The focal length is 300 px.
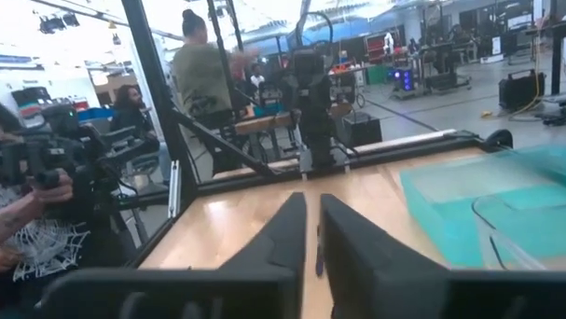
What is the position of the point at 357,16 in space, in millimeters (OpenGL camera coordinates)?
(1109, 2124, -4464)

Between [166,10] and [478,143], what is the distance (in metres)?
3.439

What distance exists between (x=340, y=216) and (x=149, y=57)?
0.747m

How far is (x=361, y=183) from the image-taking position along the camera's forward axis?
0.663 metres

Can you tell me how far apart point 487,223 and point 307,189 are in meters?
0.464

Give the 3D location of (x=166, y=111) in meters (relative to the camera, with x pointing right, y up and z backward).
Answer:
(-0.285, 0.118, -0.741)

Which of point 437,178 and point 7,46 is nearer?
point 437,178

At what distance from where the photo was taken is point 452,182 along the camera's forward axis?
1.670ft

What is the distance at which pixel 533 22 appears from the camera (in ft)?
13.980

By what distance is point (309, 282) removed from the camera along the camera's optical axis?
15.12 inches

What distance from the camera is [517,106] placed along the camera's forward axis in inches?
149.16

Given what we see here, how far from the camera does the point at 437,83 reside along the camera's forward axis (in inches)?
184.30

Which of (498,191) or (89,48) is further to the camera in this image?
(89,48)

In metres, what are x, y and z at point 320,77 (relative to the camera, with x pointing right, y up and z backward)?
(0.074, 0.162, -0.601)

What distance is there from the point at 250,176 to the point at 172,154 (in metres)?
0.209

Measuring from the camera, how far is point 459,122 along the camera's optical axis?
330.2 centimetres

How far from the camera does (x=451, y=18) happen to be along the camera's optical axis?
14.643 feet

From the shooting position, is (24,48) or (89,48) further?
(89,48)

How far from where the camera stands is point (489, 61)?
452.6 cm

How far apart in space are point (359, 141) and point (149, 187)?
2001 millimetres

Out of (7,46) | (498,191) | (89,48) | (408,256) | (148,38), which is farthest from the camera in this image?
(89,48)

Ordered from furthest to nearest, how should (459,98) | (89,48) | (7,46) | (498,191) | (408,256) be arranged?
1. (459,98)
2. (89,48)
3. (7,46)
4. (498,191)
5. (408,256)

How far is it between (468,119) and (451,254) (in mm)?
3668
